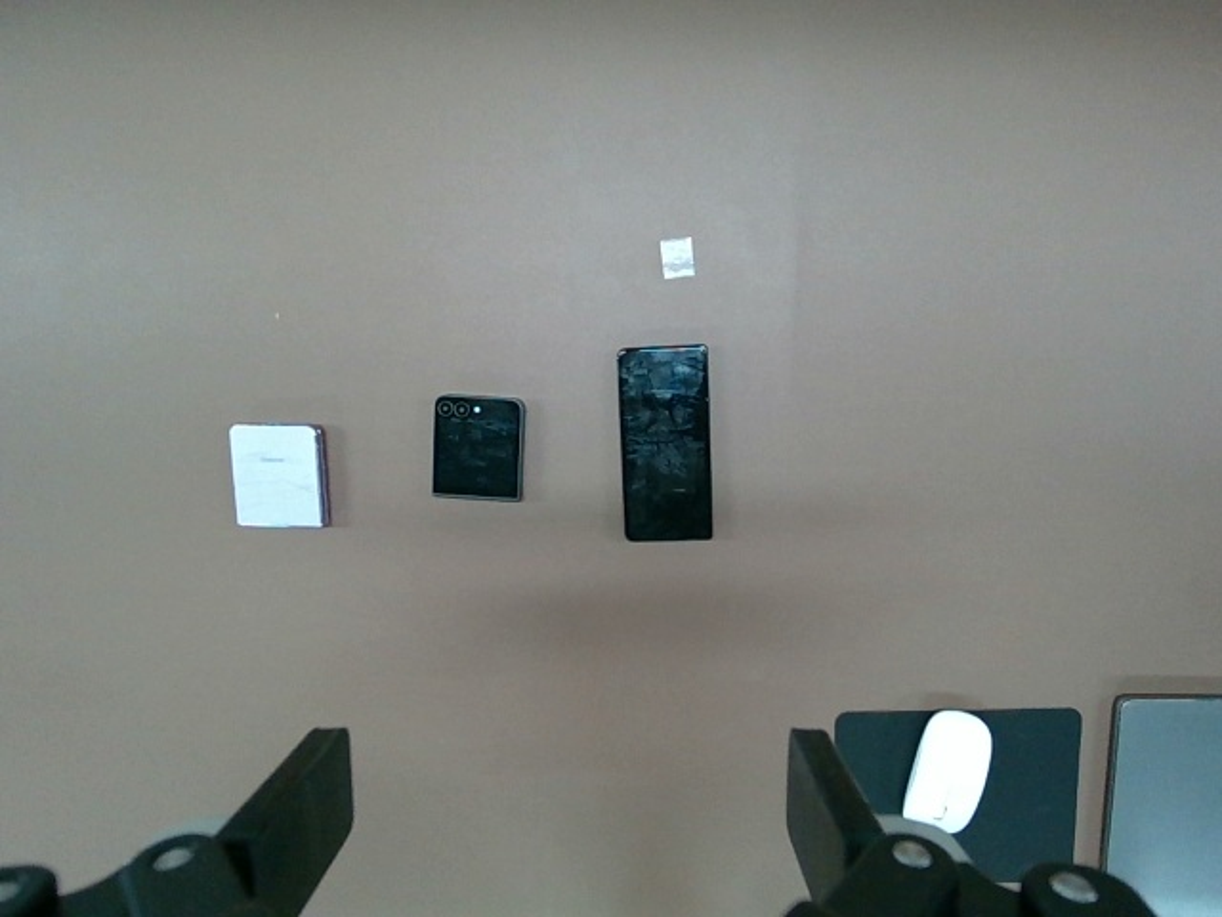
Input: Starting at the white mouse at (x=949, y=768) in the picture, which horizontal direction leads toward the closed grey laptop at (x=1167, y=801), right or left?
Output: right
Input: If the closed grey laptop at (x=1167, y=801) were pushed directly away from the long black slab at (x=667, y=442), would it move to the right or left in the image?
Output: right
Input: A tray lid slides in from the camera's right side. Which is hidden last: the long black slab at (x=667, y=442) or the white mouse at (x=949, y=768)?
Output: the long black slab
